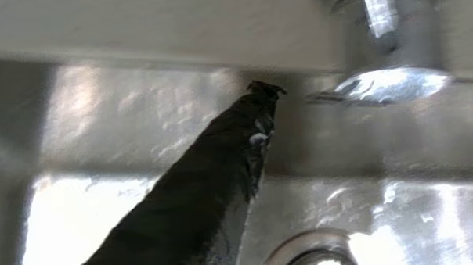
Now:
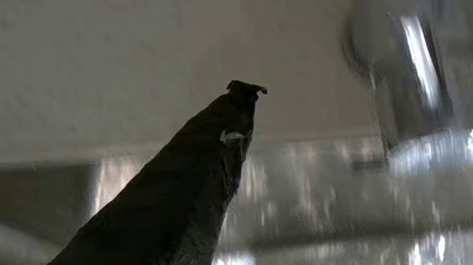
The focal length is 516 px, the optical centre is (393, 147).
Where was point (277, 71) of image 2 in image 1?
[244, 1]
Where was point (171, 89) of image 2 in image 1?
[136, 2]
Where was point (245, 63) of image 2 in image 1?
out of view
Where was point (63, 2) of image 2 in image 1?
out of view
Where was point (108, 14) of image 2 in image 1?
out of view
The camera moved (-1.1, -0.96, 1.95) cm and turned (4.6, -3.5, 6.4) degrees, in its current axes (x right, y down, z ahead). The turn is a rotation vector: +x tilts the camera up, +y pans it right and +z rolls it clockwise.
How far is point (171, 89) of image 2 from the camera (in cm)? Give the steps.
In image 1: (136, 2)
Lens distortion: small
Without the rotation = (136, 2) rotated by (-4.6, 3.5, -6.4) degrees = (167, 75)
Parallax in y = 75 - 89 = -14 px
Pixels from centre = 75 - 147 = -72 px
Depth = (focal length · move down - pixels from centre · move ahead) / parallax = (516 · (-0.96) - (-72) · 1.95) / (-14) = (-495.36 - (-140.4)) / (-14) = -354.96 / (-14) = 25.4 cm
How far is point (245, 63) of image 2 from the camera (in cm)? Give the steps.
In image 1: out of view, so can't triangulate
Depth ≈ 26.4 cm
